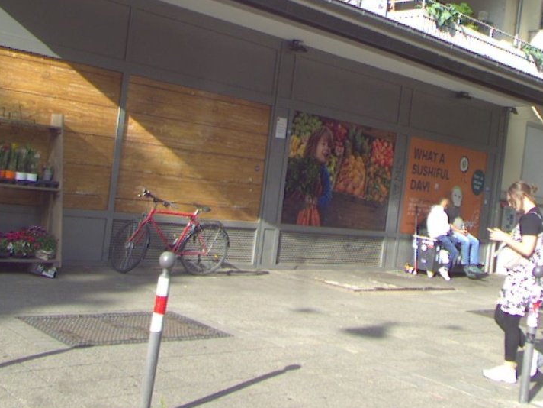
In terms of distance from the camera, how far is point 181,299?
8176 mm

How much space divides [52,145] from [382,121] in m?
6.46

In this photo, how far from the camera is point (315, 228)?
40.8ft

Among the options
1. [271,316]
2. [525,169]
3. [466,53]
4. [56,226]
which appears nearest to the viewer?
[271,316]

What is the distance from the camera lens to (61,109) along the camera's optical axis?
29.9 ft

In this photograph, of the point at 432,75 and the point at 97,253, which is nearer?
the point at 97,253

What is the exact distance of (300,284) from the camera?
423 inches

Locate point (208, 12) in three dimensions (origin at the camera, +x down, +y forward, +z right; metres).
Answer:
(-2.53, 10.24, -0.86)

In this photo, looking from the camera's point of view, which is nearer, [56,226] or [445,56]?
[56,226]

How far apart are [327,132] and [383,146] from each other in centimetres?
149

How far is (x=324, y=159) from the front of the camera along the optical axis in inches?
490

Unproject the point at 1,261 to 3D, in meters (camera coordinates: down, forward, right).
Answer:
(0.60, 8.13, -2.95)

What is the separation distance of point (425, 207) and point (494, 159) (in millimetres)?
2501

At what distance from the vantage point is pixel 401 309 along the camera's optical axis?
989 centimetres

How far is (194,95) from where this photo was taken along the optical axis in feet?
34.4

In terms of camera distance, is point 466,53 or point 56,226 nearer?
point 56,226

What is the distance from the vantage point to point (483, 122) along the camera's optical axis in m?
15.6

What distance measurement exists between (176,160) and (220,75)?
54.1 inches

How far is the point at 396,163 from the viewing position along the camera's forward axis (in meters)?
13.8

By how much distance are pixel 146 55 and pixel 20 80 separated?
179 cm

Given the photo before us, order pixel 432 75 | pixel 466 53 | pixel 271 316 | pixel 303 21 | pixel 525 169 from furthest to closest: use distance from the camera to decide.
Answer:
1. pixel 525 169
2. pixel 432 75
3. pixel 466 53
4. pixel 303 21
5. pixel 271 316

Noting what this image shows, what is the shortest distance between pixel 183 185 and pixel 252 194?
1336mm

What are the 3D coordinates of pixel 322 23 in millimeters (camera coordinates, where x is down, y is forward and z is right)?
(-2231, 9646, 641)
